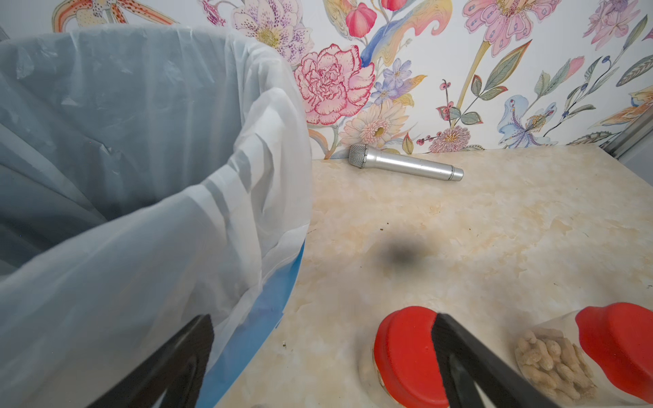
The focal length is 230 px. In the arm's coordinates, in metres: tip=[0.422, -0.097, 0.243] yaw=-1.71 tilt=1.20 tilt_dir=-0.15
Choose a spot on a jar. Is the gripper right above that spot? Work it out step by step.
Jar: pixel (583, 356)
Where the gripper would land: (315, 386)
Gap right in the image: about 0.246 m
Gap up in the image: about 0.014 m
Image right, in the arm's axes = (cos(yaw), sin(yaw)) = (cos(-1.71), sin(-1.71)) = (-0.139, -0.990)
Image up, in the arm's axes = (-sin(yaw), cos(yaw)) = (0.990, -0.139)
Move = gap right * image right + gap up * image up = 0.246 * (-0.139, -0.990) + 0.014 * (0.990, -0.139) = (-0.020, -0.245) m
Target = tip + move = (0.422, -0.097) + (-0.020, -0.245) = (0.402, -0.342) m
Length of the move = sqrt((-0.020)^2 + (-0.245)^2) = 0.246 m
Lined up (within 0.02 m)? 0.246 >= 0.02, so no
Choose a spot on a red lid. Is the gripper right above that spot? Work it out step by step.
Red lid: pixel (404, 352)
Where the gripper would land: (315, 386)
Gap right in the image: about 0.068 m
Gap up in the image: about 0.011 m
Image right, in the arm's axes = (cos(yaw), sin(yaw)) = (cos(-1.71), sin(-1.71)) = (-0.139, -0.990)
Image up, in the arm's axes = (-sin(yaw), cos(yaw)) = (0.990, -0.139)
Move = gap right * image right + gap up * image up = 0.068 * (-0.139, -0.990) + 0.011 * (0.990, -0.139) = (0.001, -0.069) m
Target = tip + move = (0.422, -0.097) + (0.001, -0.069) = (0.423, -0.166) m
Length of the move = sqrt(0.001^2 + (-0.069)^2) = 0.069 m
Lined up (within 0.02 m)? 0.069 >= 0.02, so no
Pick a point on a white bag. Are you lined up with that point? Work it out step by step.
White bag: pixel (155, 149)
Where the gripper would land: (315, 386)
Gap right in the image: about -0.180 m
Gap up in the image: about 0.176 m
Image right, in the arm's axes = (cos(yaw), sin(yaw)) = (cos(-1.71), sin(-1.71)) = (-0.139, -0.990)
Image up, in the arm's axes = (-sin(yaw), cos(yaw)) = (0.990, -0.139)
Move = gap right * image right + gap up * image up = -0.180 * (-0.139, -0.990) + 0.176 * (0.990, -0.139) = (0.199, 0.154) m
Target = tip + move = (0.422, -0.097) + (0.199, 0.154) = (0.621, 0.057) m
Length of the move = sqrt(0.199^2 + 0.154^2) = 0.252 m
Lined up (within 0.02 m)? 0.252 >= 0.02, so no
